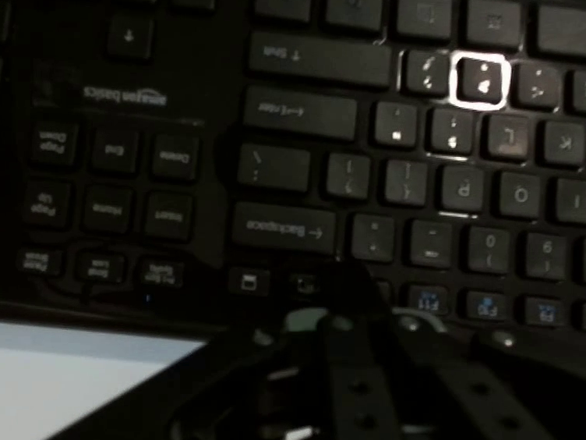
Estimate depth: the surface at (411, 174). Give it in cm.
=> 18.9
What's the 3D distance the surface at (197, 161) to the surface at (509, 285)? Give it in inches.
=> 4.2
